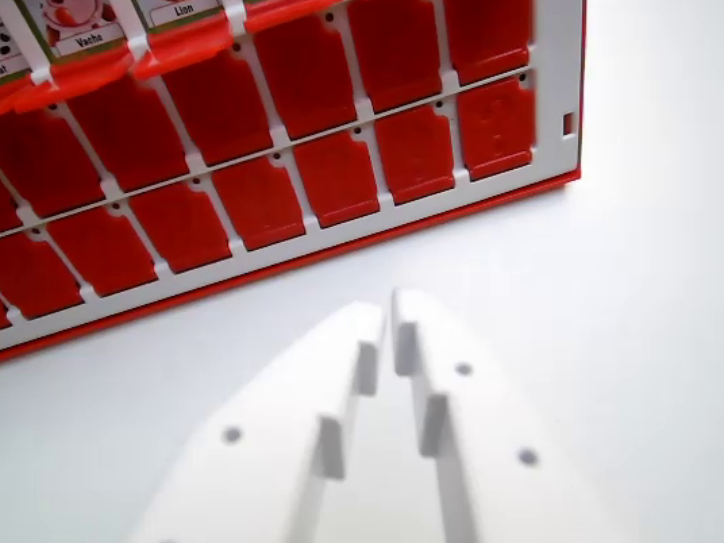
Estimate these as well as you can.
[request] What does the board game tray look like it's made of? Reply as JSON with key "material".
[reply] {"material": "plastic"}
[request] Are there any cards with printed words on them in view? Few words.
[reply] Yes, at the top left.
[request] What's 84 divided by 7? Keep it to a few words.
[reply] 12
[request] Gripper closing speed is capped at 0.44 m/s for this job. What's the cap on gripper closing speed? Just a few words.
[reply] 0.44 m/s
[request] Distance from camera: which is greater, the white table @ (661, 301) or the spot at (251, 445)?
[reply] white table @ (661, 301)
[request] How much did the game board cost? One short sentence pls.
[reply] The photo doesn't show what it cost, so I can't tell.
